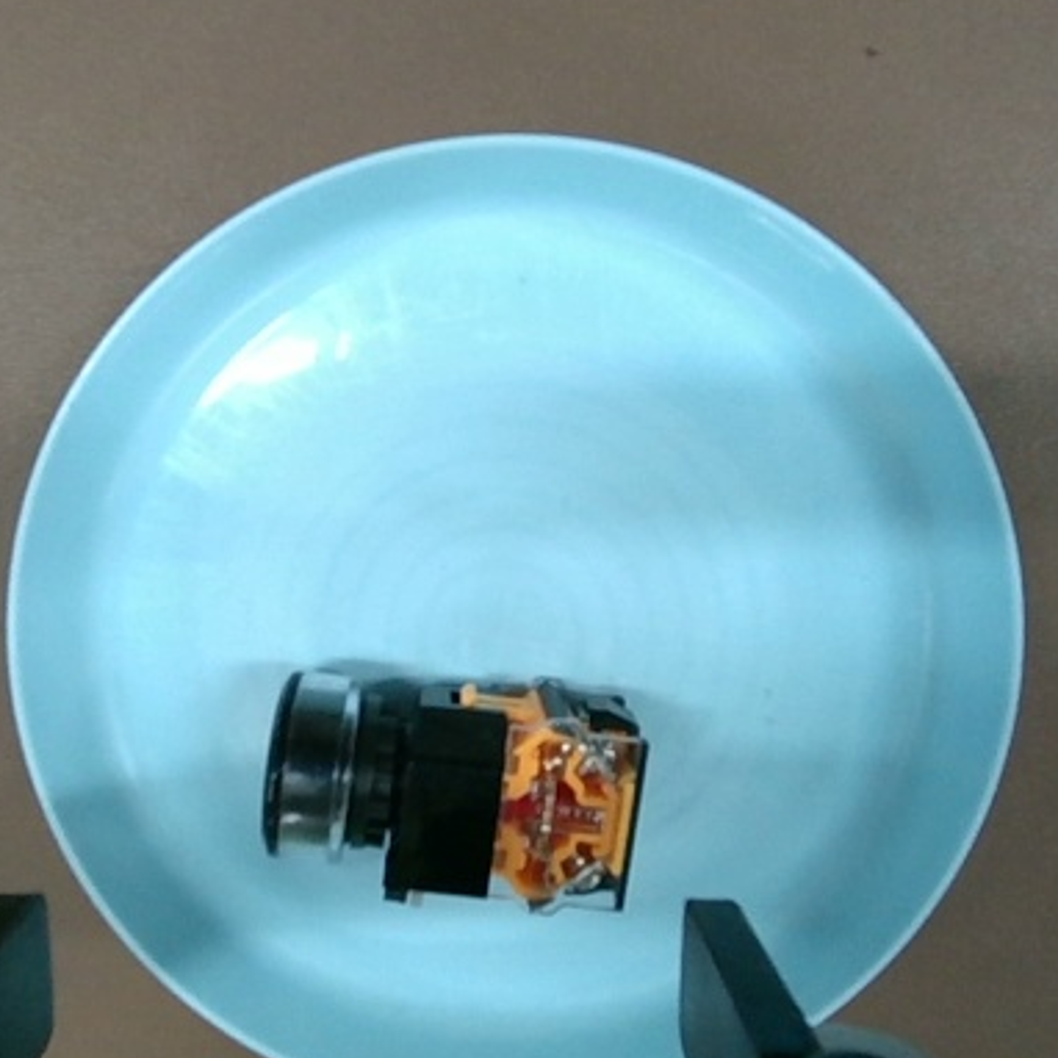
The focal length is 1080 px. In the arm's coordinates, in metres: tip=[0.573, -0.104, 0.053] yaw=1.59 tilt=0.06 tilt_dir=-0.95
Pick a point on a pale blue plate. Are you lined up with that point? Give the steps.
Pale blue plate: pixel (508, 236)
Spot straight below the gripper: (382, 883)
Gap right in the image ≈ 0.025 m
Gap up in the image ≈ 0.116 m
Image right, in the arm's axes = (cos(yaw), sin(yaw)) = (cos(1.59), sin(1.59)) = (-0.019, 1.000)
Image up, in the arm's axes = (-sin(yaw), cos(yaw)) = (-1.000, -0.019)
Move = gap right × image right + gap up × image up = 0.025 × (-0.019, 1.000) + 0.116 × (-1.000, -0.019) = (-0.116, 0.023) m
Target = tip + move = (0.573, -0.104) + (-0.116, 0.023) = (0.457, -0.081) m
Distance to move = √((-0.116)² + 0.023²) = 0.118 m
Lined up (within 0.02 m)? 0.118 ≥ 0.02, so no
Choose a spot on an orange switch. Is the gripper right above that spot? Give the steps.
Orange switch: pixel (466, 796)
Spot straight below the gripper: (382, 883)
Gap right in the image ≈ 0.015 m
Gap up in the image ≈ 0.017 m
Image right, in the arm's axes = (cos(yaw), sin(yaw)) = (cos(1.59), sin(1.59)) = (-0.019, 1.000)
Image up, in the arm's axes = (-sin(yaw), cos(yaw)) = (-1.000, -0.019)
Move = gap right × image right + gap up × image up = 0.015 × (-0.019, 1.000) + 0.017 × (-1.000, -0.019) = (-0.017, 0.015) m
Target = tip + move = (0.573, -0.104) + (-0.017, 0.015) = (0.556, -0.089) m
Distance to move = √((-0.017)² + 0.015²) = 0.023 m
Lined up (within 0.02 m)? 0.023 ≥ 0.02, so no
